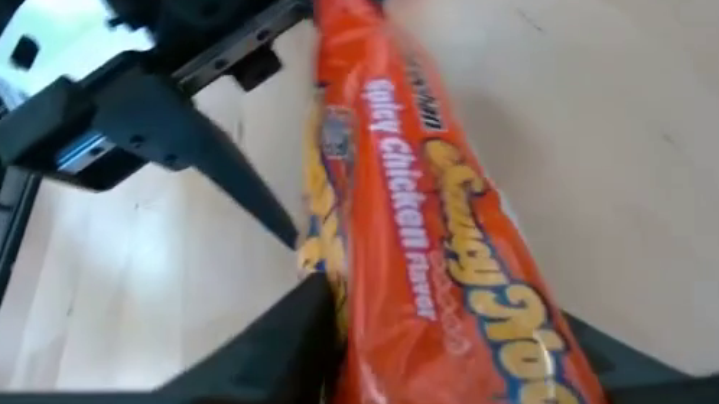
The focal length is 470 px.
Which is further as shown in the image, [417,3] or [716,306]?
[417,3]

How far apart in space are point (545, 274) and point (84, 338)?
0.801 ft

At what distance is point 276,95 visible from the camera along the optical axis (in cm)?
28.5

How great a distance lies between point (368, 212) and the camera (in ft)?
0.293

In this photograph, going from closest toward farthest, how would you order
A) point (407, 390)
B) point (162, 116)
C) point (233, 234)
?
point (407, 390) < point (162, 116) < point (233, 234)

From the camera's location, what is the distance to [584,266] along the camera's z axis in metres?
0.144

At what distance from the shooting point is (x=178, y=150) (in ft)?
0.543

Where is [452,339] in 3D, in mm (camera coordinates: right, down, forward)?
(14, 21, 71)

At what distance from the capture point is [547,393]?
2.43 inches

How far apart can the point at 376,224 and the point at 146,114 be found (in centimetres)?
11.4

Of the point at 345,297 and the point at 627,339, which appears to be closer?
the point at 345,297

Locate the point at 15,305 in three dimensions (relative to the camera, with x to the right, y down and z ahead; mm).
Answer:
(-243, 73, 318)

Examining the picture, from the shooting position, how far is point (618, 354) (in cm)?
6.5

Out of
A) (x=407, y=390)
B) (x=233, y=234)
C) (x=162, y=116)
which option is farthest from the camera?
(x=233, y=234)

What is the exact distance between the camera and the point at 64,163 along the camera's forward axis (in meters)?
0.176

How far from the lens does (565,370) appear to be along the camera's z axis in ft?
0.204

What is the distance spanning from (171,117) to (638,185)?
15.6 cm

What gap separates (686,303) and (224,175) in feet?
0.471

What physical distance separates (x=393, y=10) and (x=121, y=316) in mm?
227

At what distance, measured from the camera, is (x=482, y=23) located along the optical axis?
22.7cm

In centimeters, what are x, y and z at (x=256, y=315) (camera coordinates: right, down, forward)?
(-4.5, 4.9, 20.1)

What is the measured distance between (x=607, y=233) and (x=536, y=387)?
100mm

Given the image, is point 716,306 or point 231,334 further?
point 231,334
